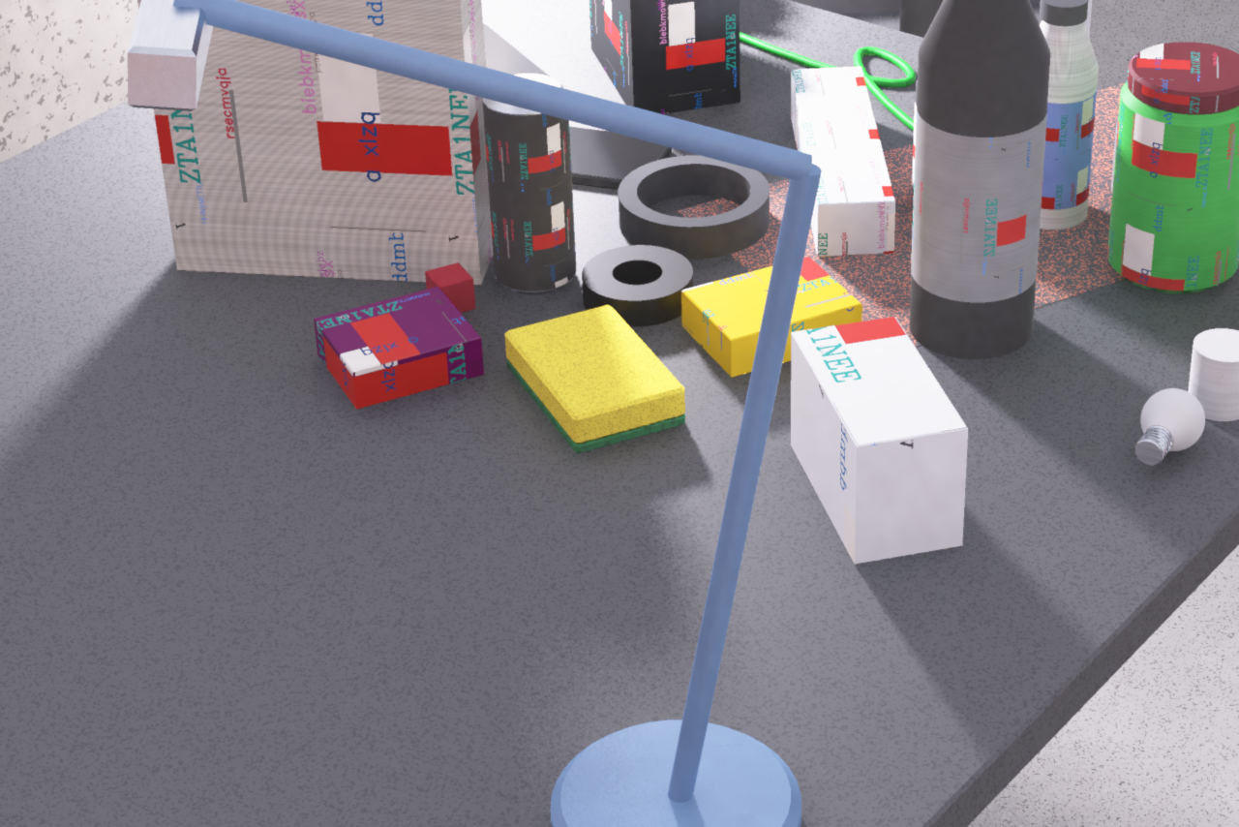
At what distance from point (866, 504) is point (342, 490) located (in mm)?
305

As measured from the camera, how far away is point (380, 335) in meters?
1.53

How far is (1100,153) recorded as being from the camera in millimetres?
1760

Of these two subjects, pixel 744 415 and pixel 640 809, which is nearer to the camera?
pixel 744 415

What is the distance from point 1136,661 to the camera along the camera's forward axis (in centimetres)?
277.9

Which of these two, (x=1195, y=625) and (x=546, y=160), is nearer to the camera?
(x=546, y=160)

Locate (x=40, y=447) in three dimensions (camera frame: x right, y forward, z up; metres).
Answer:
(-0.341, 1.493, -0.020)

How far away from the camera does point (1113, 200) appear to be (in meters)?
1.60

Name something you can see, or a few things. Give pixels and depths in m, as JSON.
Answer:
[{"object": "can", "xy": [529, 196], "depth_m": 1.580}]

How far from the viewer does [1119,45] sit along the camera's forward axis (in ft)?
13.44

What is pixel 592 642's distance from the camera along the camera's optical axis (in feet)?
4.33

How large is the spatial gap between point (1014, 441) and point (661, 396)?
0.21m

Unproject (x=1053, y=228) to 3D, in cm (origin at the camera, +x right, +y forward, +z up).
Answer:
(28.6, 167.1, 12.2)

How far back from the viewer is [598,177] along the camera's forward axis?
68.46 inches

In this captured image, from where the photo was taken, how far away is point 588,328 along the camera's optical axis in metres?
1.54

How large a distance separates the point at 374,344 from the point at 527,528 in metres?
0.18

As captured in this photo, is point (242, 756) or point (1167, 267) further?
point (1167, 267)

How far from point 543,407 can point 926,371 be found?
244 mm
